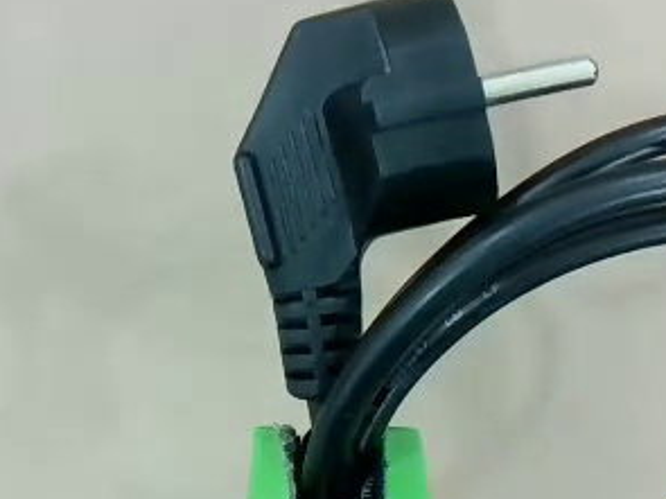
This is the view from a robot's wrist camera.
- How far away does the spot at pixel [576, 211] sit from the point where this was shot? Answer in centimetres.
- 12.1 centimetres
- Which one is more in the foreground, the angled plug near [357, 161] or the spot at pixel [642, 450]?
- the angled plug near [357, 161]
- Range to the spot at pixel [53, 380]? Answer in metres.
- 0.267 metres
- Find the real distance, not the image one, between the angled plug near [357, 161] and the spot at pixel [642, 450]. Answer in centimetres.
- 21.9 centimetres
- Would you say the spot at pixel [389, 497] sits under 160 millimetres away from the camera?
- yes
